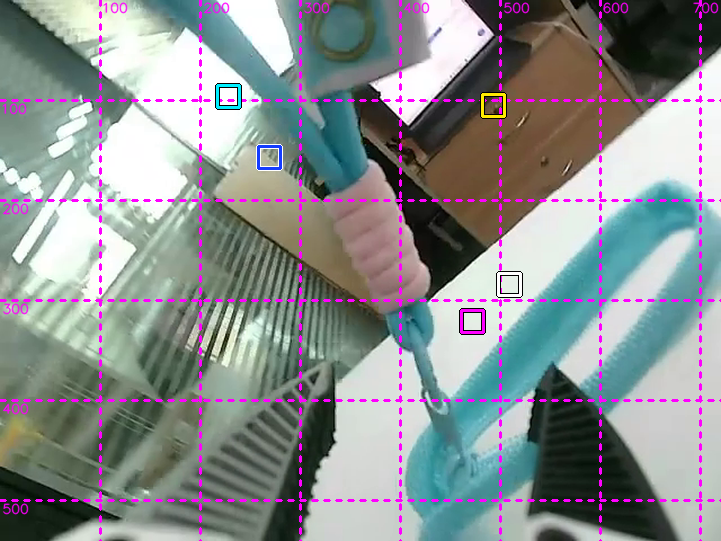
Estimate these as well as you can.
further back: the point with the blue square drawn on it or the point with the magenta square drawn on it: The point with the blue square drawn on it.
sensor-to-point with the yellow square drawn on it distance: 1.200 metres.
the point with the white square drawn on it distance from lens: 0.526 metres.
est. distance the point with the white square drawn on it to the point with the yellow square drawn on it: 0.802 metres.
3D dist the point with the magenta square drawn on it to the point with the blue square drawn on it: 1.216 metres.
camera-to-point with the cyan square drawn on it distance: 1.713 metres.
